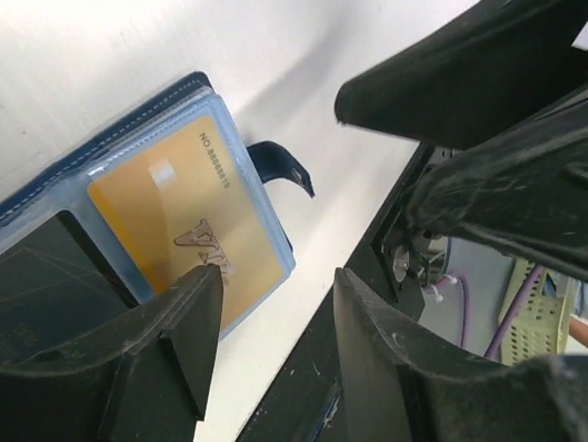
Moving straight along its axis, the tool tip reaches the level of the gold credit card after 3.0 cm.
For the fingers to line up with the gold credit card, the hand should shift 3.9 cm left.
